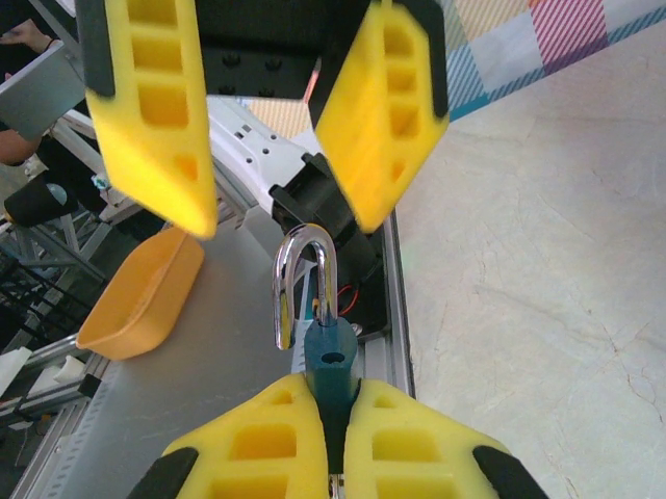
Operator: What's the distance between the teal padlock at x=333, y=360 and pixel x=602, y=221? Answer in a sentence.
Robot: Pixel x=602, y=221 lies at a distance from the teal padlock at x=333, y=360 of about 37.3 centimetres.
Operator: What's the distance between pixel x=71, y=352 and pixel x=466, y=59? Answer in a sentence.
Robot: Pixel x=466, y=59 lies at a distance from pixel x=71, y=352 of about 84.0 centimetres.
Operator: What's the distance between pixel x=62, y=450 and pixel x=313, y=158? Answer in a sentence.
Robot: Pixel x=313, y=158 lies at a distance from pixel x=62, y=450 of about 53.9 centimetres.
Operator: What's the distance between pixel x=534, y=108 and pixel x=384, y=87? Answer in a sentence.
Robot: Pixel x=384, y=87 lies at a distance from pixel x=534, y=108 of about 50.6 centimetres.
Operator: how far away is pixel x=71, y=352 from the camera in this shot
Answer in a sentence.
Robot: Pixel x=71, y=352 lies at roughly 74.0 centimetres from the camera.
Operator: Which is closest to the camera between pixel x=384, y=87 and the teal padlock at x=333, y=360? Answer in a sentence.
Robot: Between pixel x=384, y=87 and the teal padlock at x=333, y=360, the one more in the foreground is the teal padlock at x=333, y=360.
